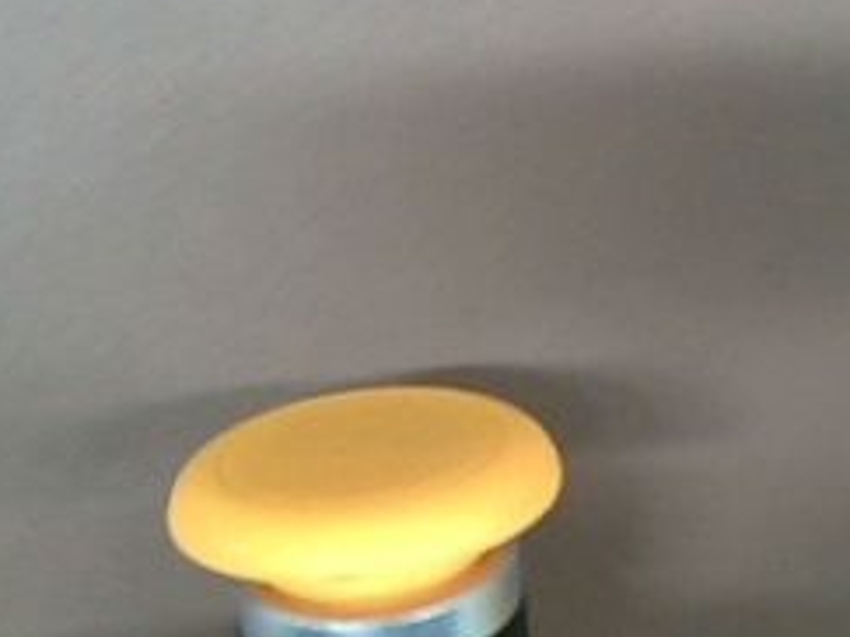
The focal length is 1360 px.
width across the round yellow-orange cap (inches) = 1.5
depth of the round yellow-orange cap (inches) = 5.1
